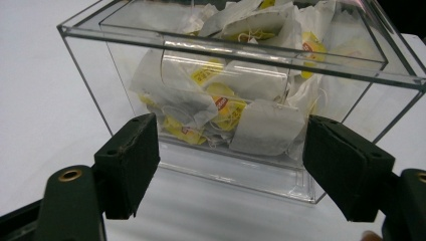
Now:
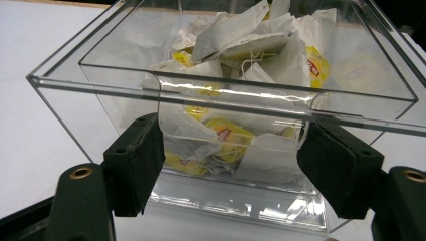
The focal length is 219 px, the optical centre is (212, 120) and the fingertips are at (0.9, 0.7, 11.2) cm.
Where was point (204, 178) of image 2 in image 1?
[203, 148]
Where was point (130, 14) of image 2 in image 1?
[144, 1]
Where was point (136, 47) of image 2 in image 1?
[149, 27]
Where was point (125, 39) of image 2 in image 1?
[140, 20]
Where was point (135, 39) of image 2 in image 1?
[149, 21]
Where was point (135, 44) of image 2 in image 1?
[149, 25]
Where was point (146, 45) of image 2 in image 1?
[159, 27]
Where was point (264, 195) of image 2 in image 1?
[258, 168]
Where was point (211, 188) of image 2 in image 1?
[210, 158]
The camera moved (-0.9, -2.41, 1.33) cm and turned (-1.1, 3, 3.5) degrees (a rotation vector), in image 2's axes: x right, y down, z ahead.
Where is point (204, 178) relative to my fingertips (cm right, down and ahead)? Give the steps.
Match in image 1: (203, 148)
Lens distortion: small
With the camera's turn undone = (203, 148) rotated by (1.1, -3, -3.5) degrees = (193, 145)
Parallax in y = 145 - 178 = -33 px
Pixels from centre = 145 - 120 = 25 px
Depth = (focal length * move down - pixels from centre * move ahead) / parallax = (219 * (-2.41) - 25 * 1.33) / (-33) = (-527.79 - 33.25) / (-33) = -561.04 / (-33) = 17.0 cm
Right of the camera = (x - centre x) * depth / focal length = (204 - 212) * 17.0 / 219 = -0.6 cm
Down from the camera = (y - centre y) * depth / focal length = (178 - 120) * 17.0 / 219 = 4.5 cm
From the fingertips = (right, down, depth) - fingertips = (-0.6, 4.5, 17.0) - (0.9, 0.7, 11.2) = (-1.5, 3.8, 5.8) cm
Between the fingers? no
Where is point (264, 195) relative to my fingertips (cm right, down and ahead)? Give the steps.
Match in image 1: (258, 168)
Lens distortion: small
With the camera's turn undone = (258, 168) rotated by (1.1, -3, -3.5) degrees = (249, 161)
Parallax in y = 161 - 195 = -34 px
Pixels from centre = 161 - 120 = 41 px
Depth = (focal length * move down - pixels from centre * move ahead) / parallax = (219 * (-2.41) - 41 * 1.33) / (-34) = (-527.79 - 54.53) / (-34) = -582.32 / (-34) = 17.1 cm
Right of the camera = (x - centre x) * depth / focal length = (264 - 212) * 17.1 / 219 = 4.1 cm
Down from the camera = (y - centre y) * depth / focal length = (195 - 120) * 17.1 / 219 = 5.9 cm
From the fingertips = (right, down, depth) - fingertips = (4.1, 5.9, 17.1) - (0.9, 0.7, 11.2) = (3.2, 5.2, 5.9) cm
Between the fingers? no
